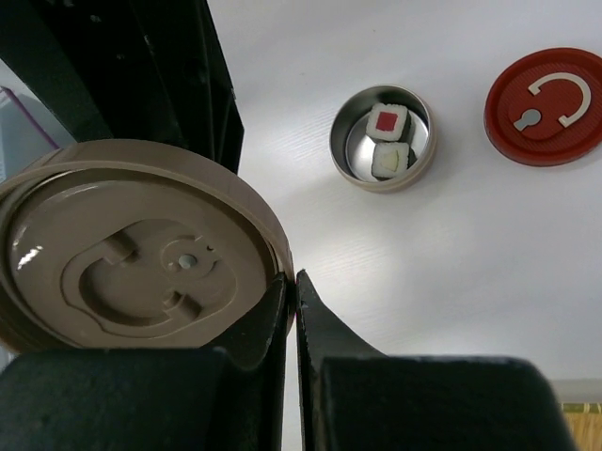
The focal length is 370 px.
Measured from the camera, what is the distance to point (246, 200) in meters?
0.127

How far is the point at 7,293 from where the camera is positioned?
141mm

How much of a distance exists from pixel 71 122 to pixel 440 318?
0.380 m

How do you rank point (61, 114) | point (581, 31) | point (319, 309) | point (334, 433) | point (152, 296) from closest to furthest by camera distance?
point (334, 433) → point (319, 309) → point (61, 114) → point (152, 296) → point (581, 31)

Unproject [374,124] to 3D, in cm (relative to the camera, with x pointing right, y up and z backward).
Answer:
(8.4, 11.8, -41.8)

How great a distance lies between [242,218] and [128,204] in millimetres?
40

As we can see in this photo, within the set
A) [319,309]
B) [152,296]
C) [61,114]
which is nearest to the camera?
[319,309]

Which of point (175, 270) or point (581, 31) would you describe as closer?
point (175, 270)

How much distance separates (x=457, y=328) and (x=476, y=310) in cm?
2.7

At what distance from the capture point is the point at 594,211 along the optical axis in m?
0.348

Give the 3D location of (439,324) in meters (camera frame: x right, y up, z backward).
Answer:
(0.151, -0.104, -0.398)

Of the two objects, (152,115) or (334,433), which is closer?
(334,433)

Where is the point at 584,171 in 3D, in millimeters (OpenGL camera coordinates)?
(277, 56, -355)

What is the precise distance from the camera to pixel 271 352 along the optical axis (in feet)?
0.247

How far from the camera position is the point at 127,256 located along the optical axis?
0.141 m

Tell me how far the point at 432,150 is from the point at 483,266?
133 millimetres

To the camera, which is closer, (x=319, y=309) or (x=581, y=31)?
(x=319, y=309)

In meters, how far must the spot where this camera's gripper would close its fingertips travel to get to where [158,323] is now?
0.062

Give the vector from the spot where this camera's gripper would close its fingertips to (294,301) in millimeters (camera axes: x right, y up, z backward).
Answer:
(2, -2, 39)

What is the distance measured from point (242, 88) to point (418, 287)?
1.215ft

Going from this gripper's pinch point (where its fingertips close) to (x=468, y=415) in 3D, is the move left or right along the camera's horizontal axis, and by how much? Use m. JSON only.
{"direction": "right", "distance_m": 0.018}

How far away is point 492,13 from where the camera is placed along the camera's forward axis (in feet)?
1.324

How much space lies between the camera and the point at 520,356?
36.3cm

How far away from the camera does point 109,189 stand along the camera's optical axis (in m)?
0.124

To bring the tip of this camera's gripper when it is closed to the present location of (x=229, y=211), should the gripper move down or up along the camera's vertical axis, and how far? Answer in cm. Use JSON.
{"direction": "up", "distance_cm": 2.6}

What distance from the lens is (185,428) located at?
0.030 m

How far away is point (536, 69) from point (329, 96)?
0.753ft
